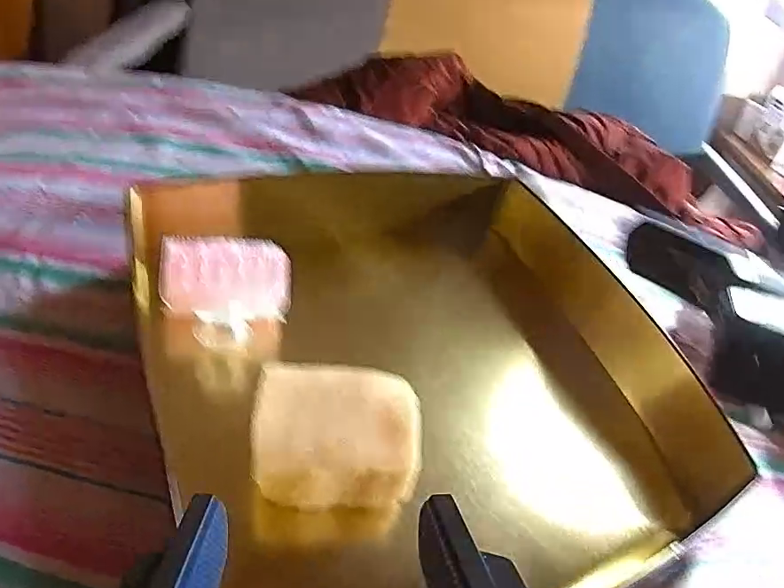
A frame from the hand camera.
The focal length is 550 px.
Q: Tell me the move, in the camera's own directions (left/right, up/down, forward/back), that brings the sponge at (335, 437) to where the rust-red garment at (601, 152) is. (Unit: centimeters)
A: 35.6cm right / 29.9cm up / 39.0cm forward
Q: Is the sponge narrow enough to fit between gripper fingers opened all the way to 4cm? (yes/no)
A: no
